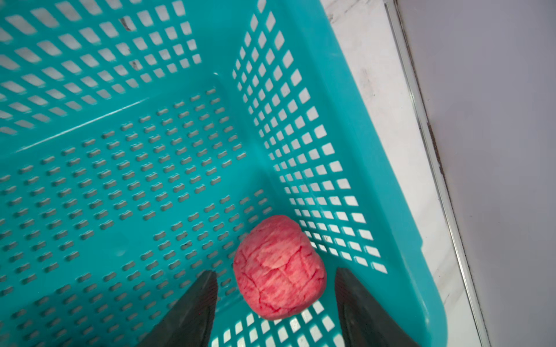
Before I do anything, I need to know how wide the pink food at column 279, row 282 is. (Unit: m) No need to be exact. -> Around 0.06 meters, I'd say.
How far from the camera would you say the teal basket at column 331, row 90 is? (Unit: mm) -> It's about 96 millimeters away.
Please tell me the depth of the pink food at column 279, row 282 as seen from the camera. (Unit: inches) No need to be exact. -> Estimated at 5 inches.
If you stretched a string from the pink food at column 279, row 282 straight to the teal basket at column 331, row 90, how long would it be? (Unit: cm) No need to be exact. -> Estimated: 11 centimeters.
